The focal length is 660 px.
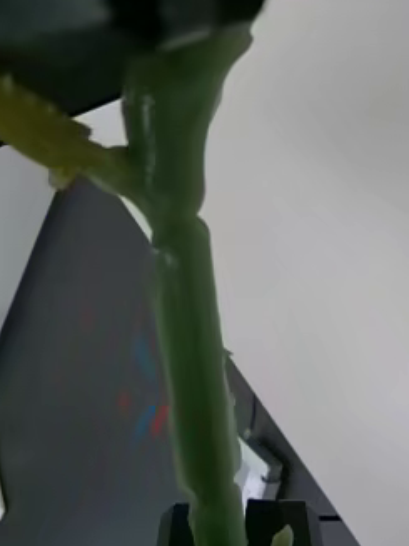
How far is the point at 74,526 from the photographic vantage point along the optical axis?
2.25 meters

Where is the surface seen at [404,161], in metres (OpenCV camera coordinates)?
(0.120, -0.067, 0.384)

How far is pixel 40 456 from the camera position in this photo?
252.2 cm

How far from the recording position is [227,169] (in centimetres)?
53.2

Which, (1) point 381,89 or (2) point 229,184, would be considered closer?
(1) point 381,89

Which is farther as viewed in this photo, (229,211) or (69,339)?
(69,339)

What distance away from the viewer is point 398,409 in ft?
1.23

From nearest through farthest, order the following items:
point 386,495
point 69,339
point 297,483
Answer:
point 386,495 < point 297,483 < point 69,339

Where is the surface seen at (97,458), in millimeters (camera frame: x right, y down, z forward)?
(-335, 577, 2160)

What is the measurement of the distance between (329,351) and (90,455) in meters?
1.91

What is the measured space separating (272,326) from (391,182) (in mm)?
136

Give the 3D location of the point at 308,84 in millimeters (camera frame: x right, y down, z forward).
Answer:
(75, -137, 462)

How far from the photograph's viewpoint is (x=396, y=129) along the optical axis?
0.39 metres

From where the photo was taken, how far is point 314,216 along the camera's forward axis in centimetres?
44.2

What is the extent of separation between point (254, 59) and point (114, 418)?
173.5 cm

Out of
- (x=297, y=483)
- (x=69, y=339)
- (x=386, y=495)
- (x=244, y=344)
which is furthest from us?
(x=69, y=339)

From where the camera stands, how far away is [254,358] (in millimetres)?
480

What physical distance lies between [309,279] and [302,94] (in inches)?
5.34

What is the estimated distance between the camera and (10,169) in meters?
2.52

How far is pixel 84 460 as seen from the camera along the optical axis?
7.330 ft

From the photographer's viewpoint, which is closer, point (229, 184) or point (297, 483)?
point (229, 184)

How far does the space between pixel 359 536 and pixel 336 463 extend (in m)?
0.04

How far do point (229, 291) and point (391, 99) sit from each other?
19.4 centimetres
